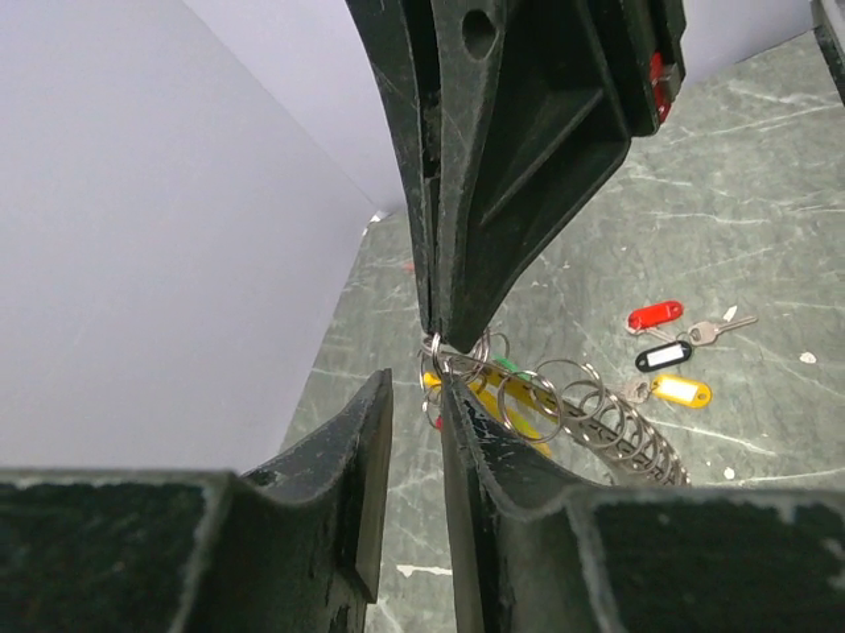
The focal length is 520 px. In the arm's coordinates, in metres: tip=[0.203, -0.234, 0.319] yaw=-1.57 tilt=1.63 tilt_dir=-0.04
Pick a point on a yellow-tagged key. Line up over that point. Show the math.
Yellow-tagged key: pixel (679, 389)
Spot straight below the gripper: (722, 623)
Gap right in the image: about 0.029 m, after correcting for the viewing angle (in raw pixels, the point is left of the landing spot)
Gap up in the image: about 0.169 m
Image right, in the arm's axes = (cos(yaw), sin(yaw)) = (cos(-1.57), sin(-1.57)) = (0.001, -1.000)
Image up, in the arm's axes = (-sin(yaw), cos(yaw)) = (1.000, 0.001)
Move = gap right * image right + gap up * image up = 0.029 * (0.001, -1.000) + 0.169 * (1.000, 0.001) = (0.169, -0.029) m
Goal = tip + move = (0.203, -0.234) + (0.169, -0.029) = (0.372, -0.263) m
Distance to move = sqrt(0.169^2 + (-0.029)^2) = 0.171 m
Lined up before the move (within 0.02 m)? 0.171 >= 0.02, so no
